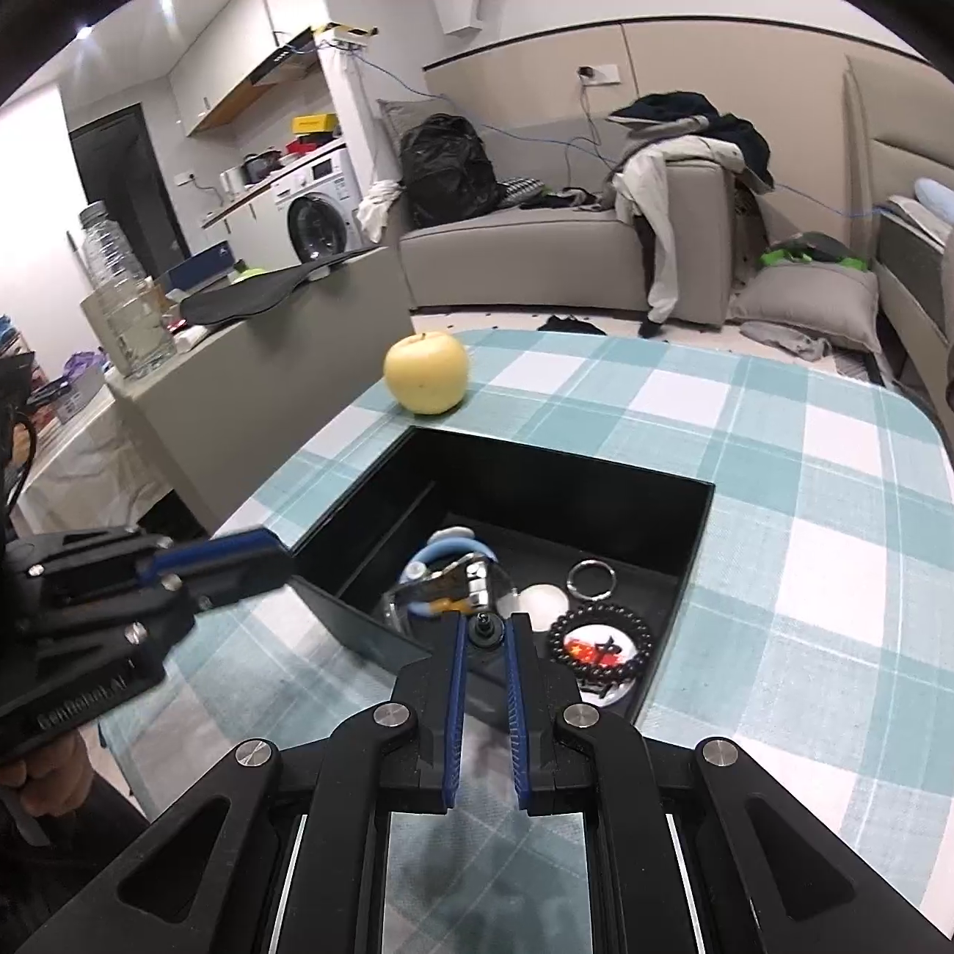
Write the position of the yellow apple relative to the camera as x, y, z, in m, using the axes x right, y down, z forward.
(-0.050, -0.116, 0.362)
